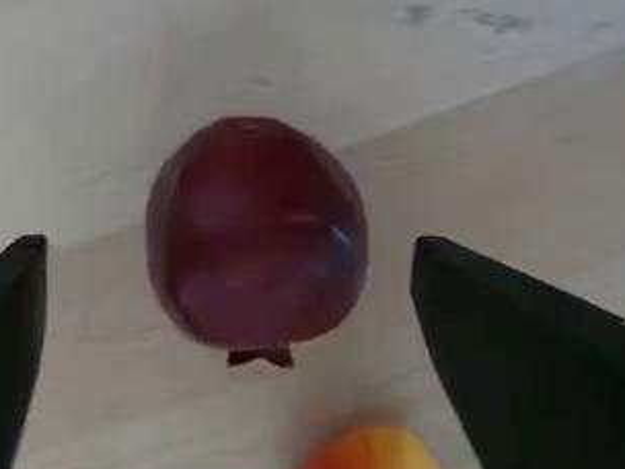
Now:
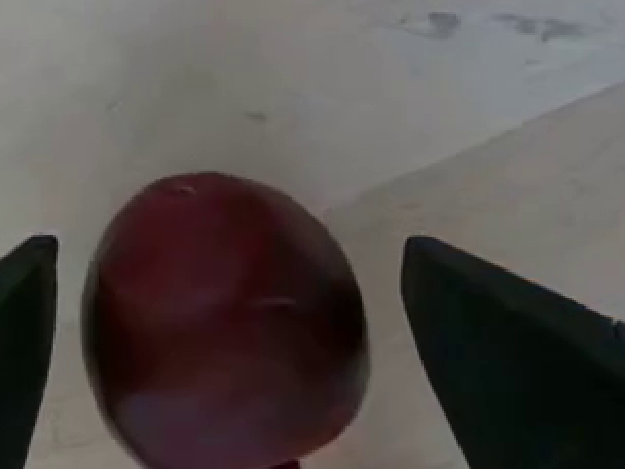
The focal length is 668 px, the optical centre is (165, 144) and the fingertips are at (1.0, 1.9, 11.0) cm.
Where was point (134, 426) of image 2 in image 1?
[188, 298]
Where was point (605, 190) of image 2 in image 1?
[547, 155]
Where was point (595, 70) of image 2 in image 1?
[542, 57]
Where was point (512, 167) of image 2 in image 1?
[471, 132]
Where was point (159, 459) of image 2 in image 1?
[204, 326]
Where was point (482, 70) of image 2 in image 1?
[448, 53]
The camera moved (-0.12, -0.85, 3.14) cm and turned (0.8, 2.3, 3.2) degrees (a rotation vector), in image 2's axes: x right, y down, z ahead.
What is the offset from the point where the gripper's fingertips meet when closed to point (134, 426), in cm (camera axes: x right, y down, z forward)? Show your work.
Same point in image 1: (188, 298)
Lens distortion: small
Without the rotation = (188, 298) rotated by (-0.8, -2.3, -3.2) degrees = (170, 307)
Shift in y = 307 − 426 = -119 px
Pixels from centre = 307 − 144 = 163 px
Depth = (focal length × move down − pixels from centre × move ahead) ÷ shift = (668 × (-0.85) − 163 × 3.14) ÷ (-119) = (-567.8 − 511.82) ÷ (-119) = -1079.62 ÷ (-119) = 9.1 cm
Right of the camera = (x − centre x) × depth ÷ focal length = (134 − 165) × 9.1 ÷ 668 = -0.4 cm
Down from the camera = (y − centre y) × depth ÷ focal length = (426 − 144) × 9.1 ÷ 668 = 3.8 cm
Offset = (right, down, depth) − fingertips = (-0.4, 3.8, 9.1) − (1.0, 1.9, 11.0) = (-1.4, 1.9, -1.9) cm
Between the fingers? maybe
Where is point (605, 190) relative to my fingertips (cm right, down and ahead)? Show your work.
Same point in image 1: (547, 155)
Lens distortion: small
Without the rotation = (547, 155) rotated by (-0.8, -2.3, -3.2) degrees = (513, 144)
Shift in x = 513 − 605 = -92 px
Pixels from centre = 513 − 165 = 348 px
Depth = (focal length × move right − pixels from centre × move ahead) ÷ shift = (668 × (-0.12) − 348 × 3.14) ÷ (-92) = (-80.16 − 1092.72) ÷ (-92) = -1172.88 ÷ (-92) = 12.7 cm
Right of the camera = (x − centre x) × depth ÷ focal length = (605 − 165) × 12.7 ÷ 668 = 8.4 cm
Down from the camera = (y − centre y) × depth ÷ focal length = (190 − 144) × 12.7 ÷ 668 = 0.9 cm
Offset = (right, down, depth) − fingertips = (8.4, 0.9, 12.7) − (1.0, 1.9, 11.0) = (7.4, -1.0, 1.7) cm
Between the fingers? no
